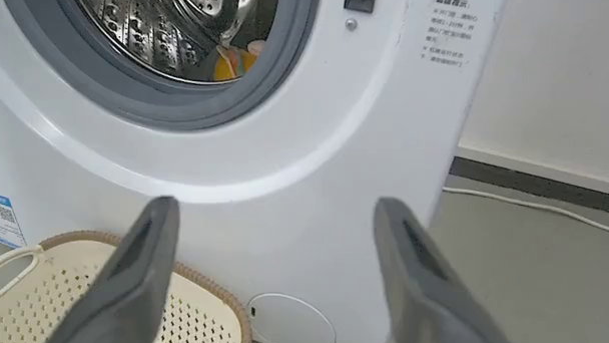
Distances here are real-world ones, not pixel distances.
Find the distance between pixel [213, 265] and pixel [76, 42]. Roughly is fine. About 0.30 meters apart.
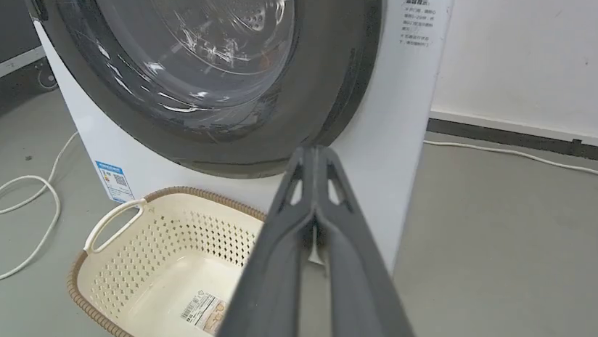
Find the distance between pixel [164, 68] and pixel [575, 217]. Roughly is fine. About 0.88 meters apart.
